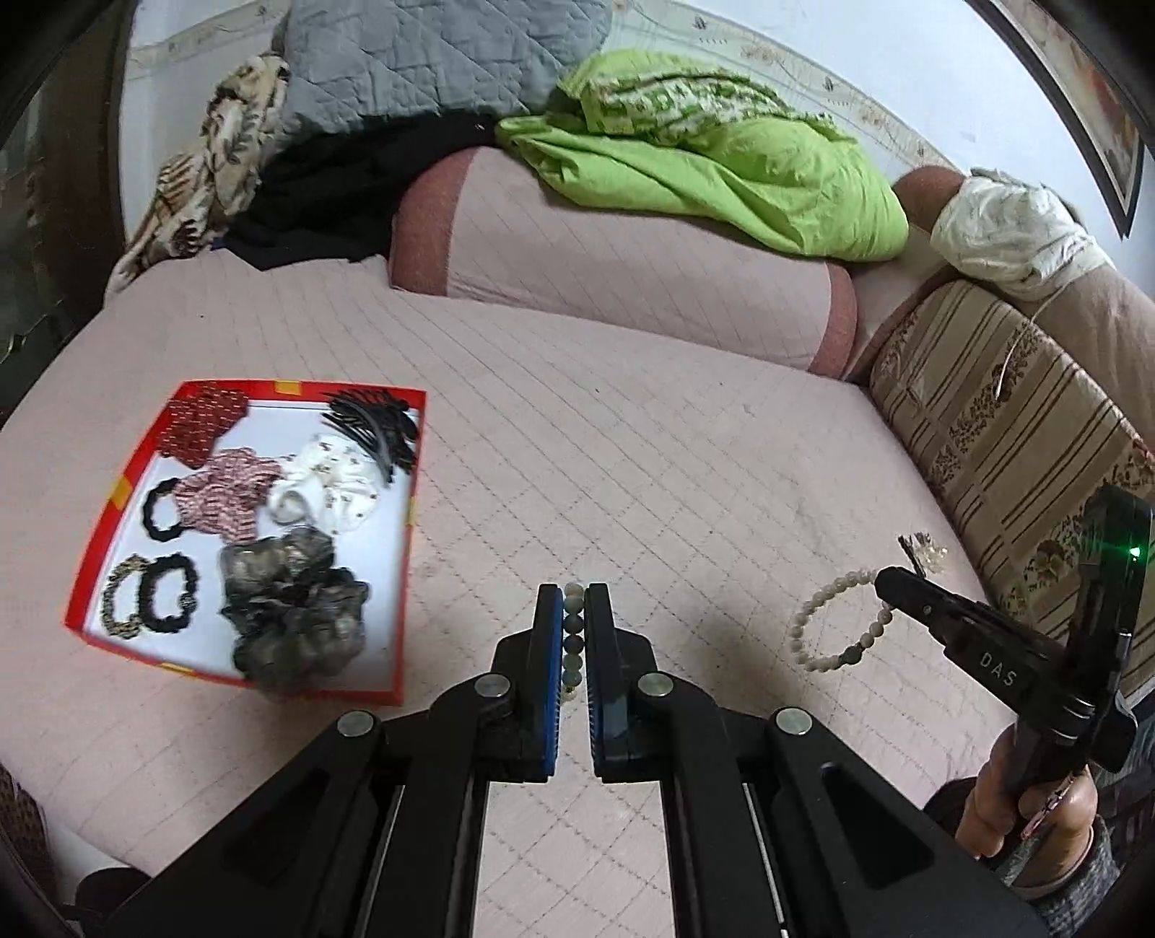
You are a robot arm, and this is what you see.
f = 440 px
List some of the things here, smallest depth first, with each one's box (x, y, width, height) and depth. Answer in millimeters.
- pink patterned scrunchie: [173, 448, 109, 95], 227 mm
- white scrunchie: [267, 434, 112, 101], 273 mm
- red and white tray: [65, 380, 361, 325], 331 mm
- black cloth: [224, 112, 272, 158], 493 mm
- green blanket: [498, 50, 410, 211], 498 mm

